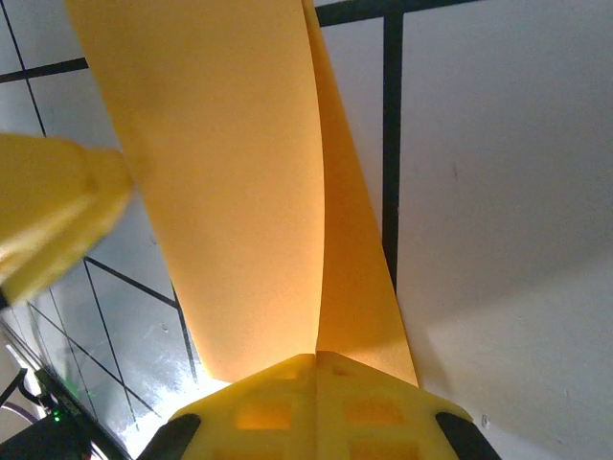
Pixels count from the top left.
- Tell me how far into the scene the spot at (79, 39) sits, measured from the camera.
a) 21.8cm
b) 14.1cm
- b
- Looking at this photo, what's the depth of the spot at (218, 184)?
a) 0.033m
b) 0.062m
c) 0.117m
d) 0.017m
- c
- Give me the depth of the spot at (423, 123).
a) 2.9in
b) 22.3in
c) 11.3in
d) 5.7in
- a
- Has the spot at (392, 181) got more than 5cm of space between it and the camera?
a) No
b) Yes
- b
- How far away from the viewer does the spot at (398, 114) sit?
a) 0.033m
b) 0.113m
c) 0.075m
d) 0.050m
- c
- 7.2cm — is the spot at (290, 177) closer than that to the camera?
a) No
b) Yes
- a
